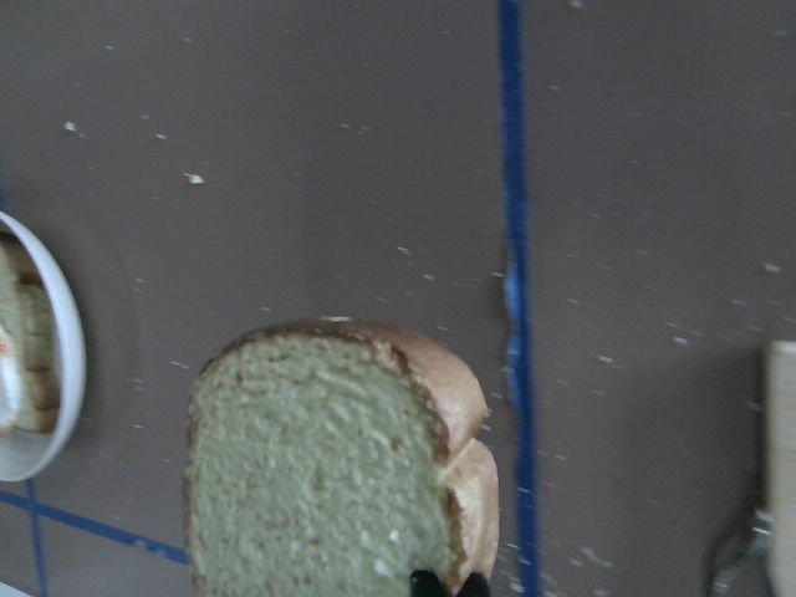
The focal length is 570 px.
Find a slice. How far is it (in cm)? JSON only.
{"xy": [341, 478], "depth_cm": 13.3}
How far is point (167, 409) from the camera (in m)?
0.37
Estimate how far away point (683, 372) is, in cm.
22.7
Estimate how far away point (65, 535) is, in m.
0.44
